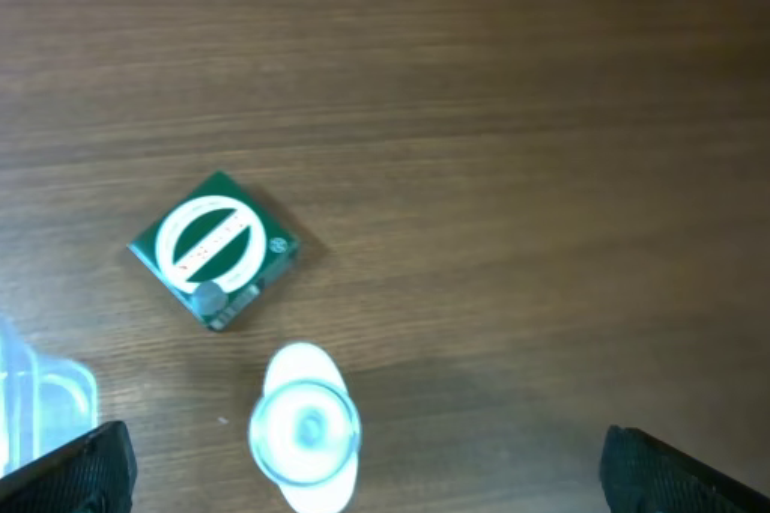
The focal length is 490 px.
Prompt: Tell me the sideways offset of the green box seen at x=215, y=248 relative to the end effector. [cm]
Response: Left: 9 cm.

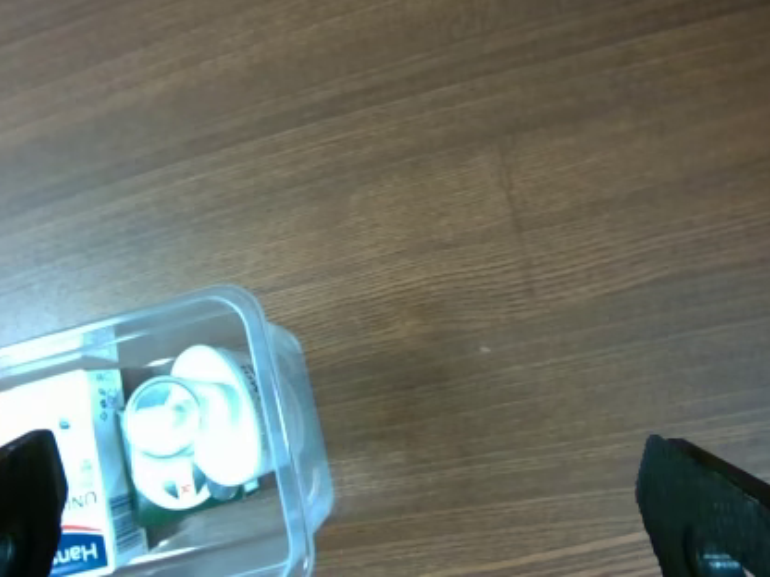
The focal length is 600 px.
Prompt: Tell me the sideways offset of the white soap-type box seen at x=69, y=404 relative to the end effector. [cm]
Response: Left: 16 cm.

